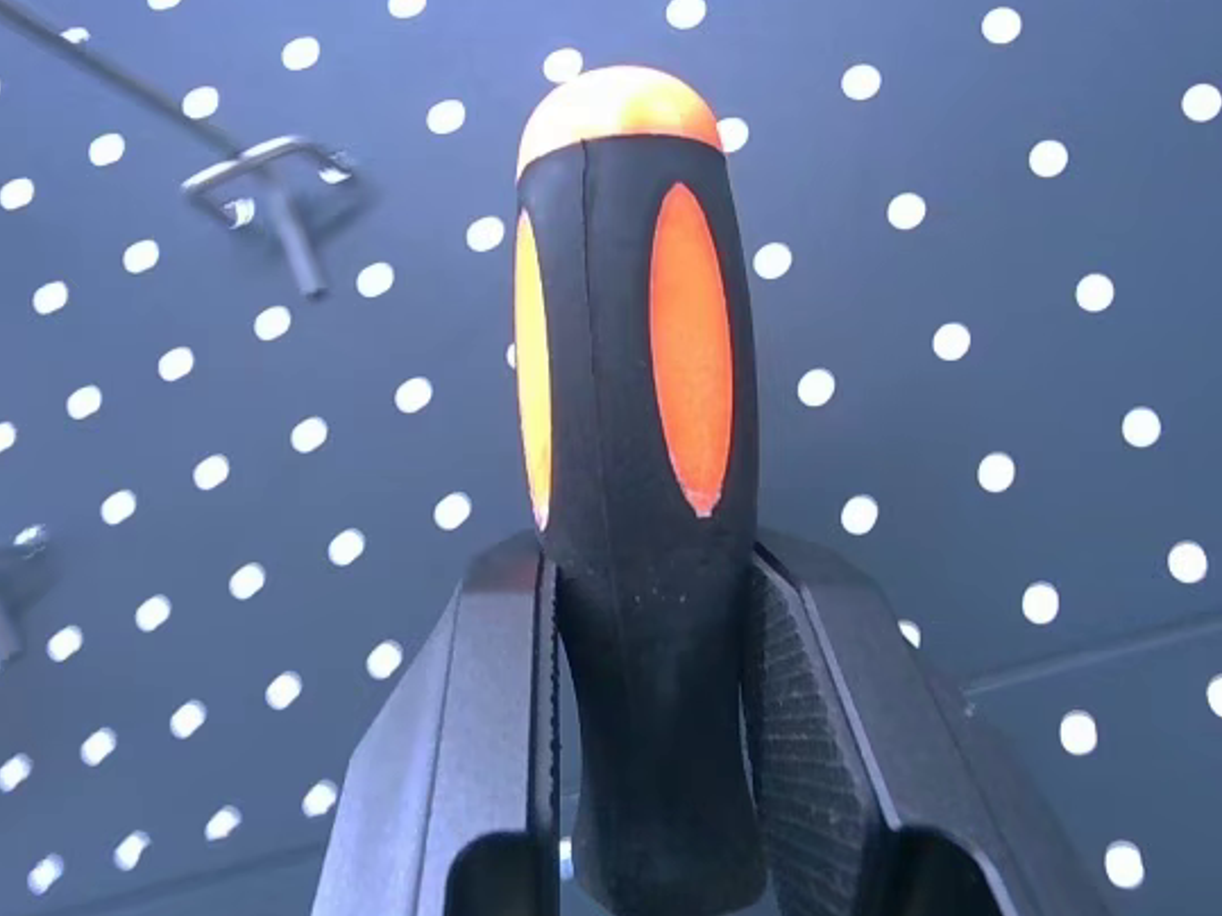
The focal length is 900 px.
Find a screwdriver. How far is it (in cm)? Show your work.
Pixel: (633, 320)
Edges: (542, 545), (754, 533)
Span in the image = sqrt((754 - 542)**2 + (545 - 533)**2) = 212 px
True span ~ 2.1 cm
Distance from the camera = focal length * true span / span in the image = 900 * 2.1 / 212 = 8.9 cm
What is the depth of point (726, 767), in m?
0.09
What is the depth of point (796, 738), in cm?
7.3
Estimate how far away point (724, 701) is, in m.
0.09
